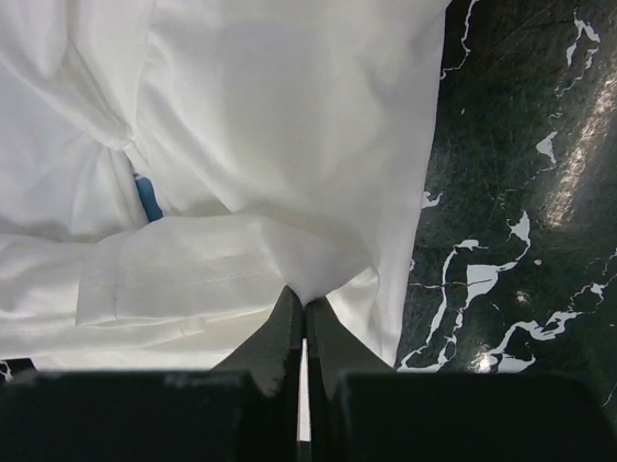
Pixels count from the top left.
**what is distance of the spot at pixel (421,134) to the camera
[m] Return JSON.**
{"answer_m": 0.141}

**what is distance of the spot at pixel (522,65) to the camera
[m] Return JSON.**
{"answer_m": 0.129}

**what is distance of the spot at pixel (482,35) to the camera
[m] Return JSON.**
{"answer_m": 0.126}

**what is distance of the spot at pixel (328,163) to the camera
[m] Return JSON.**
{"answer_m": 0.144}

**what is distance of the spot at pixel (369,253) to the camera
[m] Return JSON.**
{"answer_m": 0.163}

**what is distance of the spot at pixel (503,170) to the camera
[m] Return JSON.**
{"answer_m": 0.151}

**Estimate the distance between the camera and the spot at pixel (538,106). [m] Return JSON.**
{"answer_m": 0.135}

